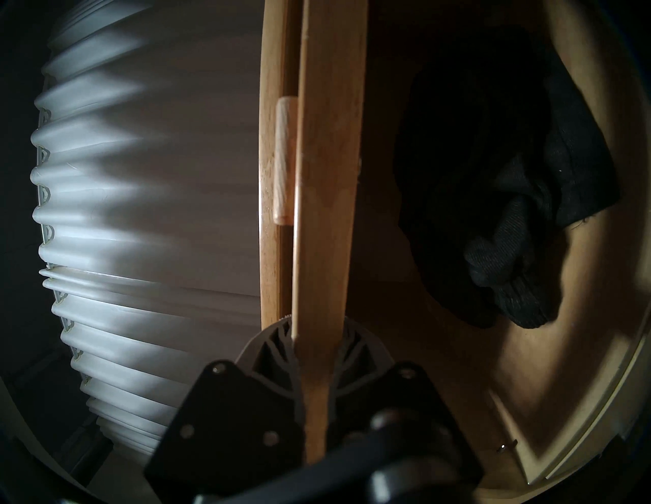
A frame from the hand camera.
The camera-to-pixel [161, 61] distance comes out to 84.7 cm.
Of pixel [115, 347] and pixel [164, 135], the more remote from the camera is pixel [115, 347].
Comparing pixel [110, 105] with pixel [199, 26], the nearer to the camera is pixel [199, 26].
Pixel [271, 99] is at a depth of 12.2 cm.
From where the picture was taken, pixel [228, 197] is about 97.7 cm away.
